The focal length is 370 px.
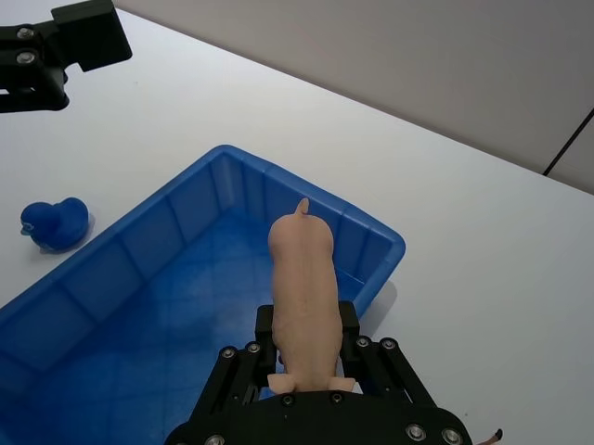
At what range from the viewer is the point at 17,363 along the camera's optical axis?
234 mm

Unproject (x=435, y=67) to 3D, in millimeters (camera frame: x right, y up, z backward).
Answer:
(161, 179, -417)

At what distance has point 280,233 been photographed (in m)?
0.164

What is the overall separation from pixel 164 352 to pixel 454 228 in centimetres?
28.6

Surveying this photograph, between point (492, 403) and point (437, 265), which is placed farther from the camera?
point (437, 265)

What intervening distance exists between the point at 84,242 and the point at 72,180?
0.089 metres

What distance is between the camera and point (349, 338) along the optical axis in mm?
154

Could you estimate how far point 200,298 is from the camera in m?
0.301

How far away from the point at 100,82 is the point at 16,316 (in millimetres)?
386

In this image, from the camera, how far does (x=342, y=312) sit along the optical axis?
0.160 metres

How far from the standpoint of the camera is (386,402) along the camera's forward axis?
109mm

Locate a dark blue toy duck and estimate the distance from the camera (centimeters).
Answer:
(55,223), 31.3 centimeters

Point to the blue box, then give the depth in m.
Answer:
(140, 245), 0.280 m

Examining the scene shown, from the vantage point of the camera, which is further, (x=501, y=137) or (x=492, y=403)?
(x=501, y=137)

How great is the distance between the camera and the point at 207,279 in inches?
12.26

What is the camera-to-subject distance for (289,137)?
440 mm

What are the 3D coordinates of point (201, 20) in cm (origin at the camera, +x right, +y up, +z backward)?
(-14.8, 31.9, -57.2)

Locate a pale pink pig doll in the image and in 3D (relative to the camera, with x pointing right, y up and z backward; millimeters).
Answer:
(305, 273), at (4, -21, -156)

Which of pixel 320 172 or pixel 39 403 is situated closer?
pixel 39 403

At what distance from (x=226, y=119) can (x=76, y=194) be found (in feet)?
0.628
